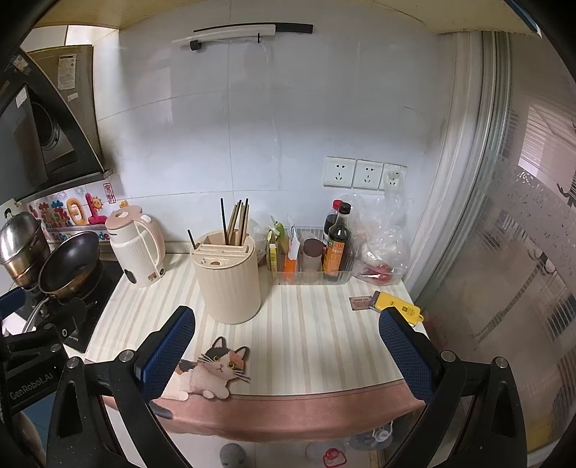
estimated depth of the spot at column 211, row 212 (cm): 62.0
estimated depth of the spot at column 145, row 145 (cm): 46.7
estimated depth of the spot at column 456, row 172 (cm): 40.7
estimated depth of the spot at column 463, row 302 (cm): 46.6
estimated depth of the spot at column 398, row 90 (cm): 40.5
